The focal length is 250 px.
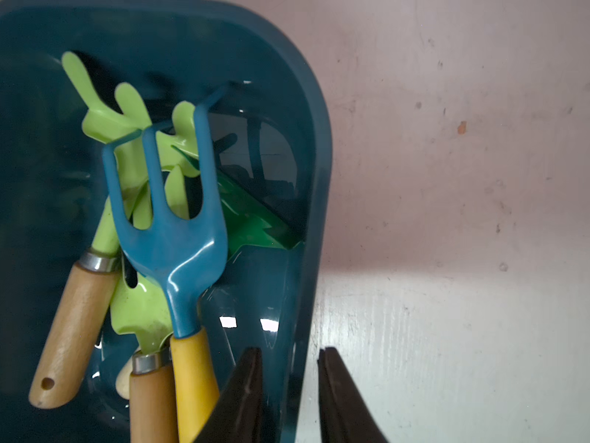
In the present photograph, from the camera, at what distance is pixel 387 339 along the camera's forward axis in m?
0.15

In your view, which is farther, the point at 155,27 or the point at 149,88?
the point at 149,88

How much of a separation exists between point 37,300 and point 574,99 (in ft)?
1.04

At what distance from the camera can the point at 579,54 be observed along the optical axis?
0.419 feet

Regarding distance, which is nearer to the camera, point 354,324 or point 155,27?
point 155,27

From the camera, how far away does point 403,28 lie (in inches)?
5.41

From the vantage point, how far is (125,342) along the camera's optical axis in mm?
173

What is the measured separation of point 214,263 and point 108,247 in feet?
0.26

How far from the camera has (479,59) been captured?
134mm

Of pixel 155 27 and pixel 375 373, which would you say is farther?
pixel 375 373

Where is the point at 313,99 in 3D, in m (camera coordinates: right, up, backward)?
(0.006, 0.038, -0.083)

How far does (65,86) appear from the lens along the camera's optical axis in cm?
12.7

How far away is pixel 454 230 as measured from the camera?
5.67 inches

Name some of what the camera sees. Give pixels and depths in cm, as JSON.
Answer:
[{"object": "blue hand rake", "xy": [171, 237], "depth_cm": 11.7}]

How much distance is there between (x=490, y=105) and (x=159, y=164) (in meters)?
0.18

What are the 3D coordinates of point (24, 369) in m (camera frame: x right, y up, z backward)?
(-0.158, -0.081, -0.145)

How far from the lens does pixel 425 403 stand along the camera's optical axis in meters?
0.16

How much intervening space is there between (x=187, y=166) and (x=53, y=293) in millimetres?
116
